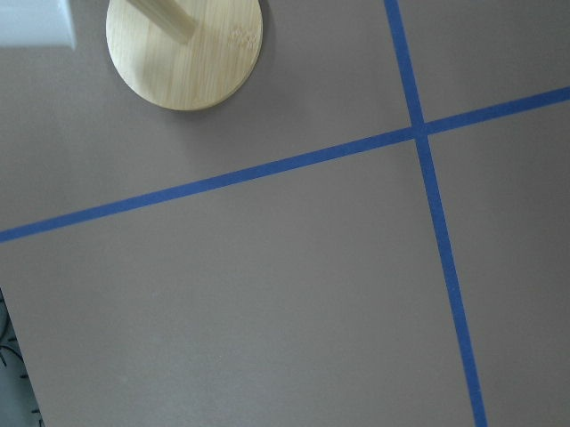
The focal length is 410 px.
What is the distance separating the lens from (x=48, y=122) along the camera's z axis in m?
0.36

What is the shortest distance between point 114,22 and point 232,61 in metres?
0.10

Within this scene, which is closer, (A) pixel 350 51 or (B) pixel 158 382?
(A) pixel 350 51

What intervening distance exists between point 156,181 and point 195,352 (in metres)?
0.16

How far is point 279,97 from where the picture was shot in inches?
13.34

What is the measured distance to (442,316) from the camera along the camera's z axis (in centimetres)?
34.7

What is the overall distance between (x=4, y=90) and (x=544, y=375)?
524 mm

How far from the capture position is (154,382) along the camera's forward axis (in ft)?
1.25

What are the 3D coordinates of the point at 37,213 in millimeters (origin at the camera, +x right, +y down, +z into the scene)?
(-223, -2, 373)

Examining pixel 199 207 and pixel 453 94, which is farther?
pixel 199 207

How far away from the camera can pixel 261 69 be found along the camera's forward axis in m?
0.34

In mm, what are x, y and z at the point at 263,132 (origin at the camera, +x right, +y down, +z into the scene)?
(-19, -70, 344)

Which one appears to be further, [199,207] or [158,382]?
[158,382]

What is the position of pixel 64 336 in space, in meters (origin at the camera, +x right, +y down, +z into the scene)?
(-0.206, 0.113, 0.385)

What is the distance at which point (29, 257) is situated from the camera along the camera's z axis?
378mm

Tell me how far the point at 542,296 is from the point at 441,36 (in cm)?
22.4

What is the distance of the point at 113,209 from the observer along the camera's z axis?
0.36 m

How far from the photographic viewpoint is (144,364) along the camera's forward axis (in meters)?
0.38

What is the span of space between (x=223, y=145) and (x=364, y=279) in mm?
164

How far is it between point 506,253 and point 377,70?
18.1 cm

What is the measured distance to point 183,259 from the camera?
0.36 meters
